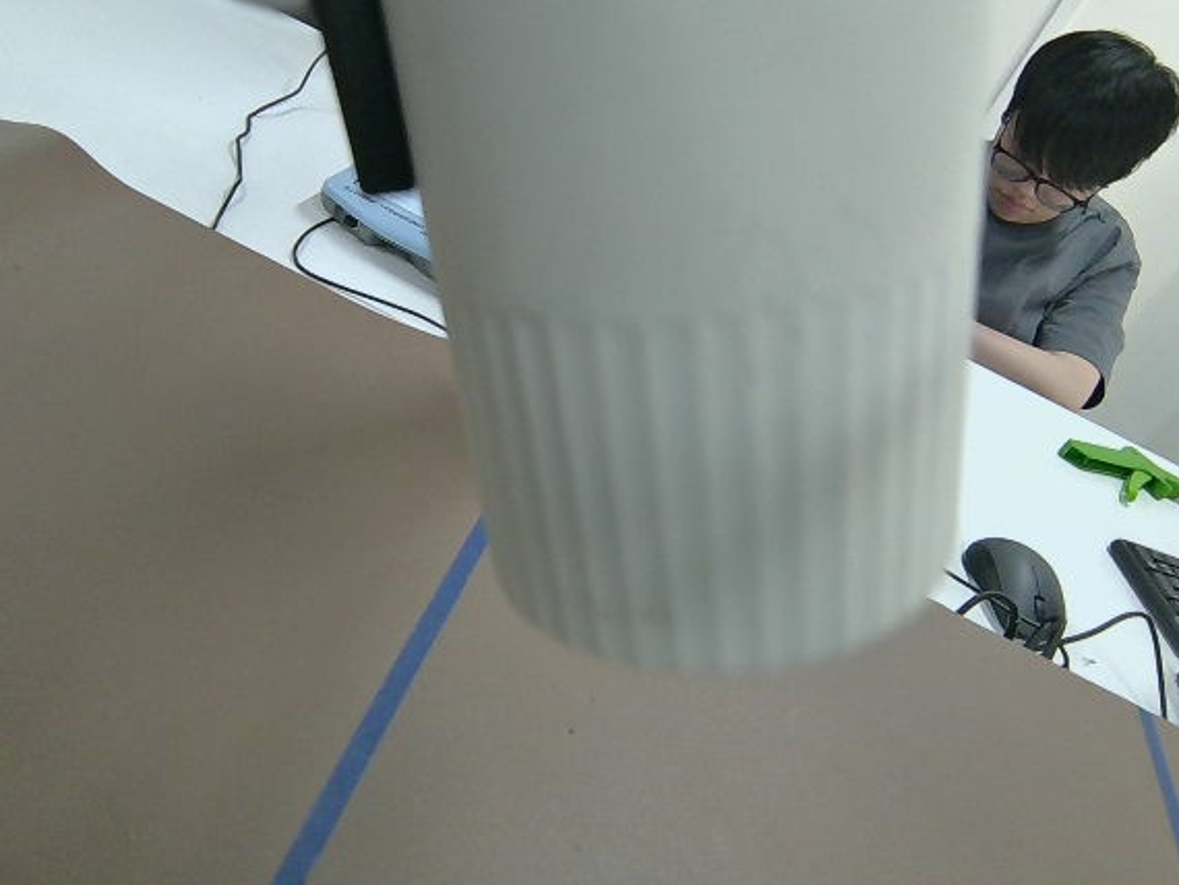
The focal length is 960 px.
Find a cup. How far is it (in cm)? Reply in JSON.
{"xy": [696, 120], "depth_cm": 10.4}
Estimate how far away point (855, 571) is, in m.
0.133
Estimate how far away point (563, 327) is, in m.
0.119
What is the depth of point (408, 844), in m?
0.337
